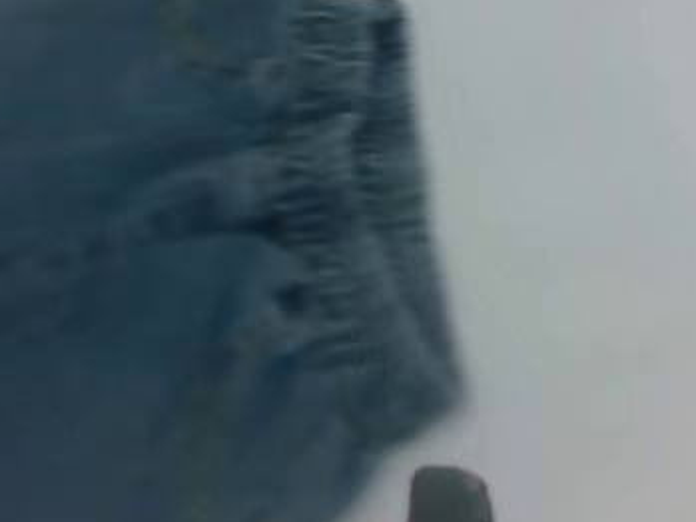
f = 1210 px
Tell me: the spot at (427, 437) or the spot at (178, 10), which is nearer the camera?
the spot at (427, 437)
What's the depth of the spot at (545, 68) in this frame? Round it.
59 cm
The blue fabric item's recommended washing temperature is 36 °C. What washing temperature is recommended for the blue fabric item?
36 °C
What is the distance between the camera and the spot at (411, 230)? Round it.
54 cm
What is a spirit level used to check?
It checks whether a surface is truly horizontal or vertical.
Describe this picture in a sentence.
A blurry close-up shows a blue fabric item with a gathered, ribbed-looking edge lying on a plain pale surface, with a dark grey gripper tip at the bottom.
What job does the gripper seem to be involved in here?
It seems to be handling a piece of clothing, perhaps to fold or move it.
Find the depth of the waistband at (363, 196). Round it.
55 cm
